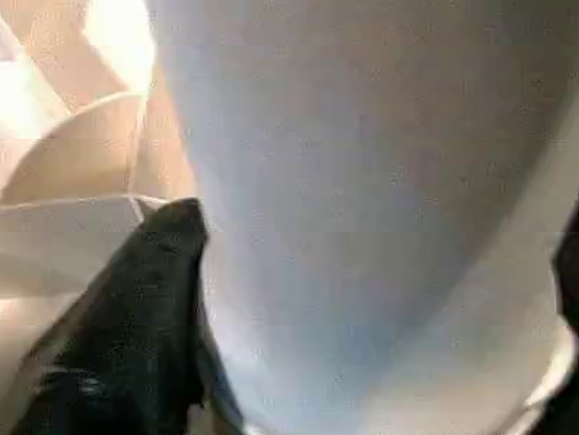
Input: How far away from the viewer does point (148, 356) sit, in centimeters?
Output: 6.9 cm
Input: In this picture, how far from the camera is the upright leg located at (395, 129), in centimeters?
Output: 4.4 cm
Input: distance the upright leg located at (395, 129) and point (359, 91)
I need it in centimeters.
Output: 0.4 cm
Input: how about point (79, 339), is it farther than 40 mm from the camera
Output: Yes
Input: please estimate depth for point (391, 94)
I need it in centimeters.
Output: 4.2 cm
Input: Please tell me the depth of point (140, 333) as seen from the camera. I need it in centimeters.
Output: 7.1 cm
